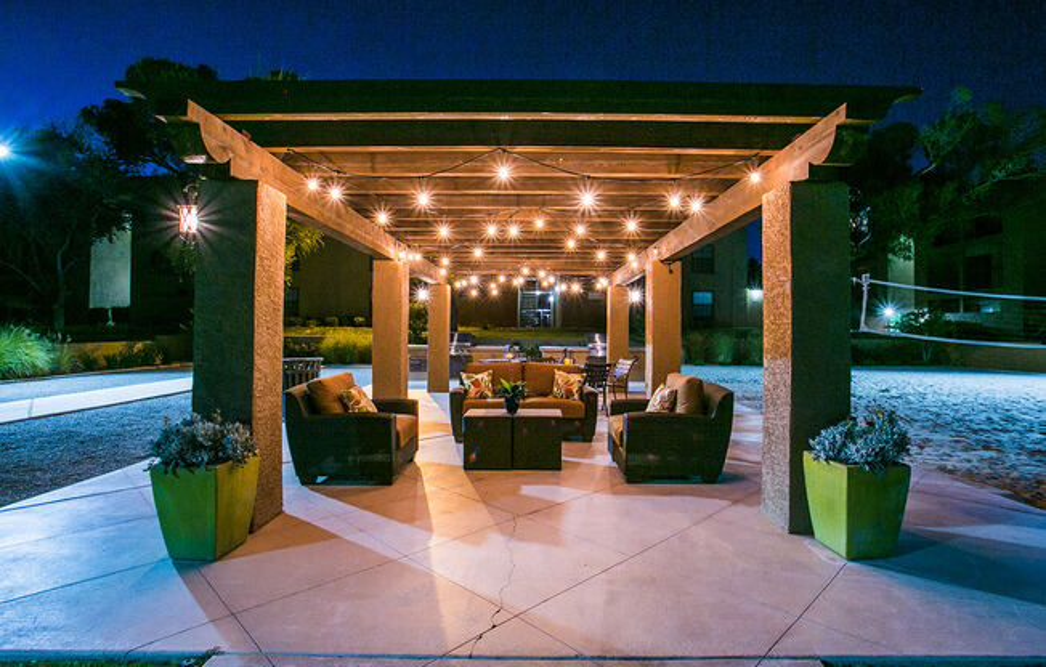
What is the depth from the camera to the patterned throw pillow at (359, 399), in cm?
465.2
